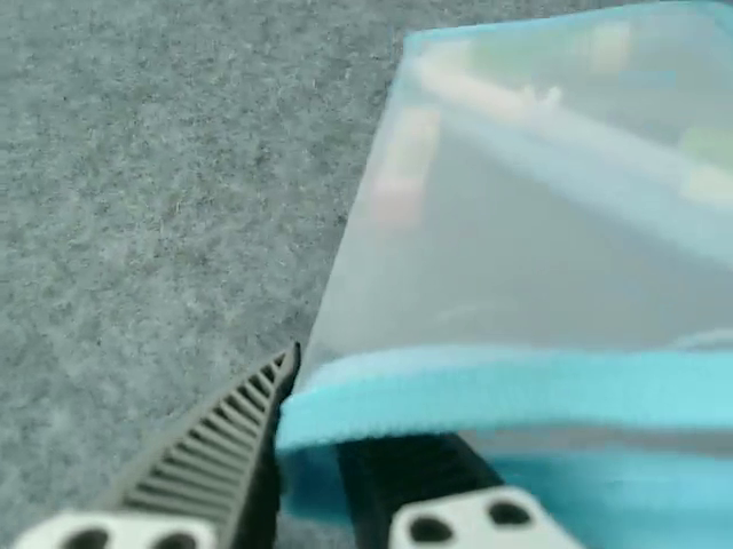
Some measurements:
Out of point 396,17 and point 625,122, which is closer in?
point 625,122
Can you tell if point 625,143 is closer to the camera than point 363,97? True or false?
true
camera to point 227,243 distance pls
approximately 0.221 metres
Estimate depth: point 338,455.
approximately 0.091 metres
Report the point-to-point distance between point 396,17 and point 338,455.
approximately 0.241 metres
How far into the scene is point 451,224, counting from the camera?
approximately 0.179 metres
